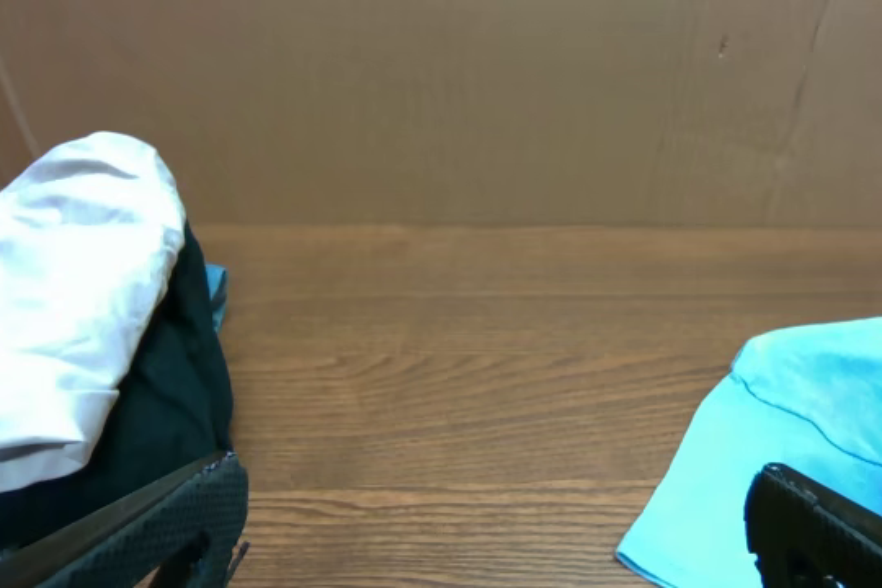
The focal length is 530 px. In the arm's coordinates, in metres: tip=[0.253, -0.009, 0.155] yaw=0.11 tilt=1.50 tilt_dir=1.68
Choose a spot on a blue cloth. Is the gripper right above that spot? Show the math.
Blue cloth: at (838, 391)
Going straight down, the gripper lands: below the image
Offset right in the image ≈ 0.235 m
Offset up in the image ≈ 0.211 m
Image right, in the arm's axes = (cos(yaw), sin(yaw)) = (cos(0.11), sin(0.11)) = (0.994, 0.110)
Image up, in the arm's axes = (-sin(yaw), cos(yaw)) = (-0.110, 0.994)
Move = offset right × image right + offset up × image up = 0.235 × (0.994, 0.110) + 0.211 × (-0.110, 0.994) = (0.210, 0.236) m
Target = tip + move = (0.253, -0.009) + (0.210, 0.236) = (0.463, 0.227) m
Length of the move = √(0.210² + 0.236²) = 0.316 m
Lined up (within 0.02 m)? 0.316 ≥ 0.02, so no
